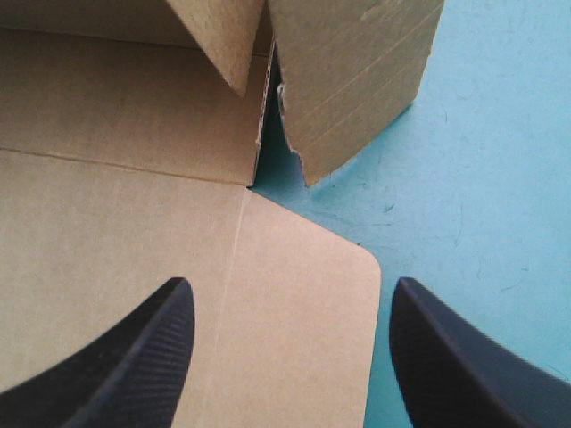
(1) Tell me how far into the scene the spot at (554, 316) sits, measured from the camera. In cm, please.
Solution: 27.1 centimetres
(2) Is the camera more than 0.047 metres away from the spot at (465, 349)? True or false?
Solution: True
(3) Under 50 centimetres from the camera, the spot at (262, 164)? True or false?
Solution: True
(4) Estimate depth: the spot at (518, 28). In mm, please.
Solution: 308 millimetres
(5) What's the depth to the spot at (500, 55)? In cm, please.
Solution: 30.6 centimetres
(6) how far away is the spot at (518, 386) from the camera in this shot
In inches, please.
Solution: 2.8 inches
